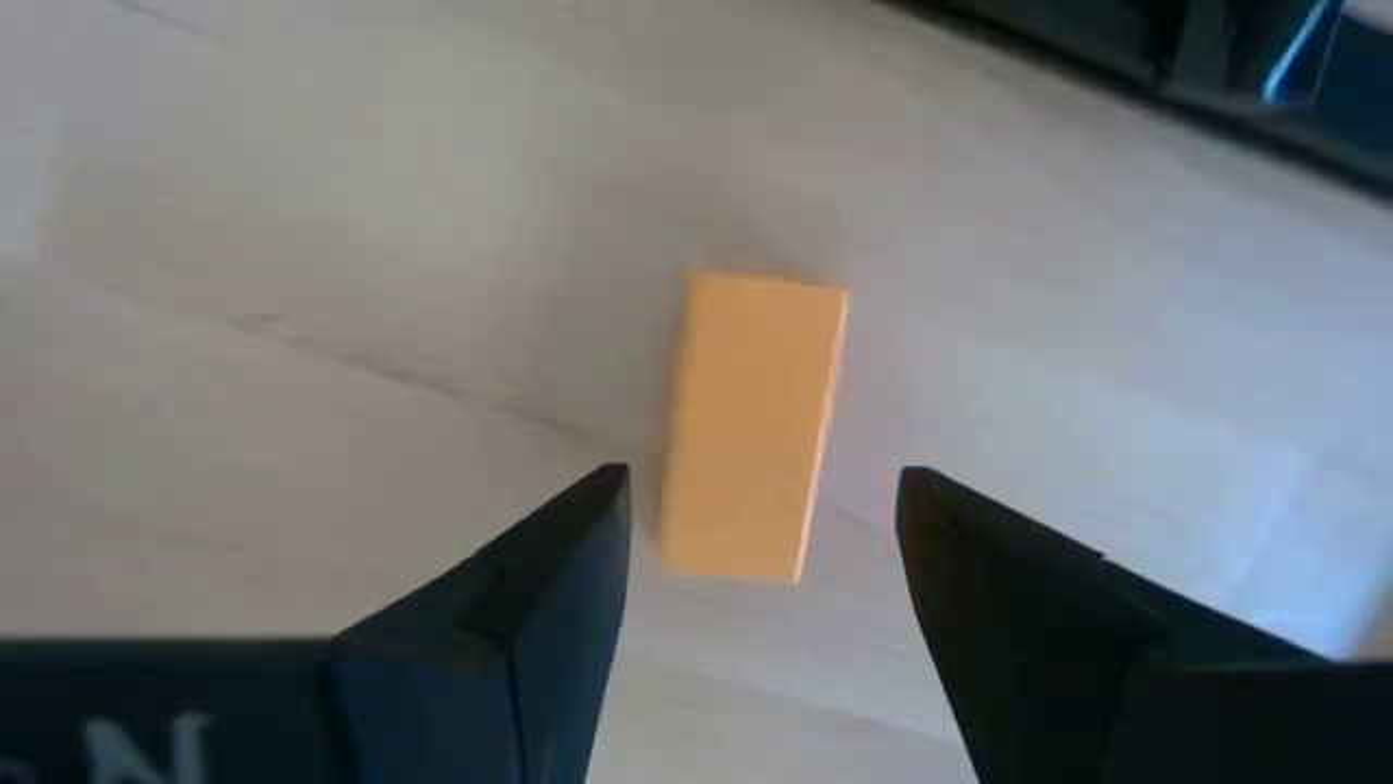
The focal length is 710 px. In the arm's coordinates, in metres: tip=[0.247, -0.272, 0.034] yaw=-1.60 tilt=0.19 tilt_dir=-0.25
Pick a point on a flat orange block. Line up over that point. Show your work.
Flat orange block: pixel (756, 425)
Where the gripper would land: (741, 448)
Offset right in the image ≈ 0.003 m
Offset up in the image ≈ 0.005 m
Image right, in the arm's axes = (cos(yaw), sin(yaw)) = (cos(-1.60), sin(-1.60)) = (-0.029, -1.000)
Image up, in the arm's axes = (-sin(yaw), cos(yaw)) = (1.000, -0.029)
Move = offset right × image right + offset up × image up = 0.003 × (-0.029, -1.000) + 0.005 × (1.000, -0.029) = (0.005, -0.003) m
Target = tip + move = (0.247, -0.272) + (0.005, -0.003) = (0.252, -0.275) m
Distance to move = √(0.005² + (-0.003)²) = 0.006 m
Lined up already (within 0.02 m)? 0.006 < 0.02, so yes
